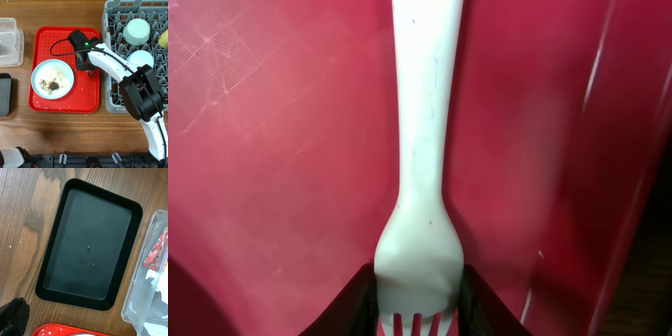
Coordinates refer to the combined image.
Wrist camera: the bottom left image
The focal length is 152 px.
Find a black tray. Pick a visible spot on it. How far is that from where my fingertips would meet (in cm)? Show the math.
Where the fingertips would meet: at (100, 305), depth ≈ 9.5 cm
Black tray: at (87, 242), depth ≈ 37.2 cm
Forward = object depth − fingertip depth = 37.2 − 9.5 = 27.7 cm
Right of the fingertips ≈ -3.5 cm
Down from the fingertips ≈ -5.7 cm
Total distance = √(forward² + right² + down²) = √(27.7² + (-3.5)² + (-5.7)²) = 28.5 cm
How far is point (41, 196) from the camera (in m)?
0.334
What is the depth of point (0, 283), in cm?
33.8
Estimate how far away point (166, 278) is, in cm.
38.1
